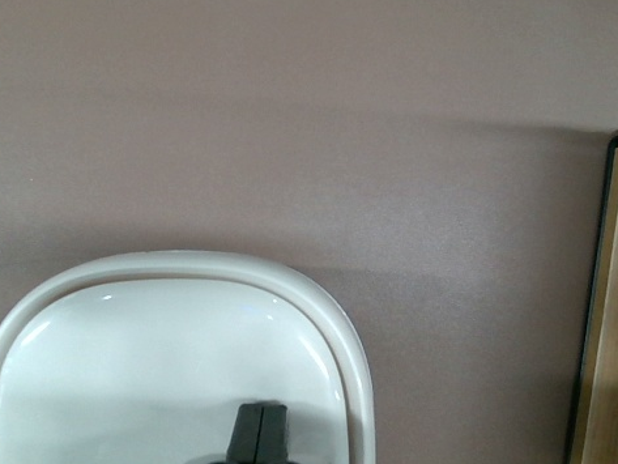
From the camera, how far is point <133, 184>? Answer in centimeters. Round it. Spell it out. thirty centimetres
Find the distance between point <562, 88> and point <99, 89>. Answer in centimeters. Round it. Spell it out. twenty-eight centimetres
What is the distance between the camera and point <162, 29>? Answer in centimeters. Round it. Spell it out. thirty-one centimetres
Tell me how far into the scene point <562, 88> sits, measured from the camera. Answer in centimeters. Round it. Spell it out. thirty-one centimetres
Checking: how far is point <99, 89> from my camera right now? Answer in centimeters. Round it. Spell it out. thirty centimetres
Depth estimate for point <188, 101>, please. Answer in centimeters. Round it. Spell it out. thirty centimetres
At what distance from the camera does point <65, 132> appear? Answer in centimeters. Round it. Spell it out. thirty centimetres
